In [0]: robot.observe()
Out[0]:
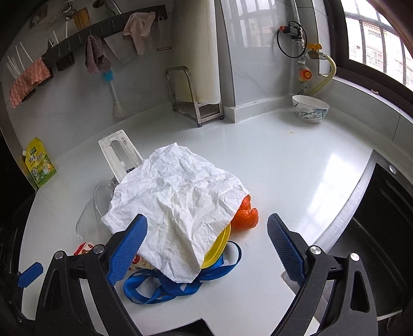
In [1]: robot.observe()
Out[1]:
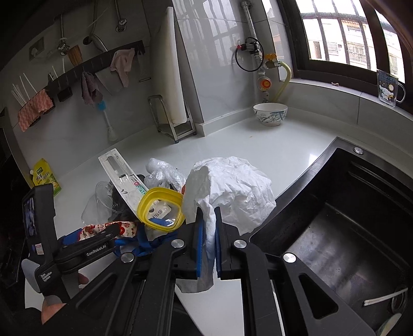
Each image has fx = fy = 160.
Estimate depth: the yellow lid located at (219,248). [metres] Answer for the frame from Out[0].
Roughly 0.145 metres.

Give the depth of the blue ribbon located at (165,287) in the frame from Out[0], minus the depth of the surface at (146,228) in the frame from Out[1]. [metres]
-0.093 metres.

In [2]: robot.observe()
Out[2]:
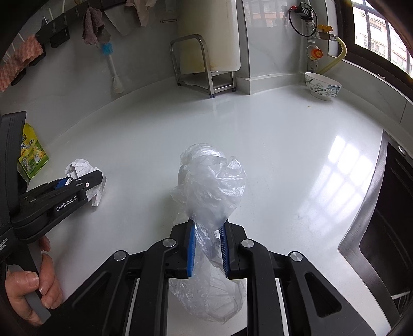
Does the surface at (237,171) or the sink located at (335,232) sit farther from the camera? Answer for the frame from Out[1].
The sink located at (335,232).

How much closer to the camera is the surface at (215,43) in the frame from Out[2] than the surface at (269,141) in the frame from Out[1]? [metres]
0.154 metres.

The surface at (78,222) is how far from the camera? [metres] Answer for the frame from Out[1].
Roughly 0.287 metres.

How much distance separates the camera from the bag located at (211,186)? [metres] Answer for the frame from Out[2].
Roughly 0.097 metres.

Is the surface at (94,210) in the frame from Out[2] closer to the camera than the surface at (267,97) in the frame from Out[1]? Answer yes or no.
Yes.

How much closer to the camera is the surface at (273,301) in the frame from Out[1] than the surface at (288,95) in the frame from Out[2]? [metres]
0.294 metres.

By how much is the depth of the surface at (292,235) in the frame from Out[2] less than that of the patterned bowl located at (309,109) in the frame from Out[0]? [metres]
0.193 metres.

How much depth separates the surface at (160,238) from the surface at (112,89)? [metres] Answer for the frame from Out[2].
Roughly 0.235 metres.

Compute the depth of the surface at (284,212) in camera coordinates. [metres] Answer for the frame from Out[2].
Roughly 0.144 metres.

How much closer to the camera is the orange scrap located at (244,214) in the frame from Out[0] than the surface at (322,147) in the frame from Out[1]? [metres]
0.159 metres.

